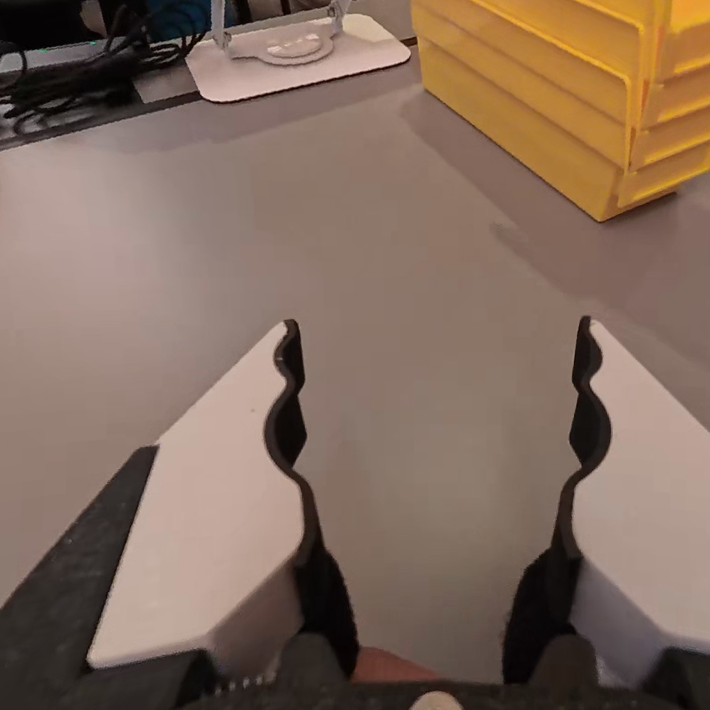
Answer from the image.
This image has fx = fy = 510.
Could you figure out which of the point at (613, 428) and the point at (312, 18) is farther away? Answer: The point at (312, 18).
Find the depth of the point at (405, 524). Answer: Roughly 230 mm.
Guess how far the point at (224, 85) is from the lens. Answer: Roughly 558 mm.
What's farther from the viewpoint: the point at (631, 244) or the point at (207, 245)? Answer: The point at (207, 245).
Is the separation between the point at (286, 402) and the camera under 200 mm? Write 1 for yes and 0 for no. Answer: 1
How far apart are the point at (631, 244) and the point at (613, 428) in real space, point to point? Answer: Roughly 295 mm.
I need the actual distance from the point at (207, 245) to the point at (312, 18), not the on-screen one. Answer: Roughly 449 mm.
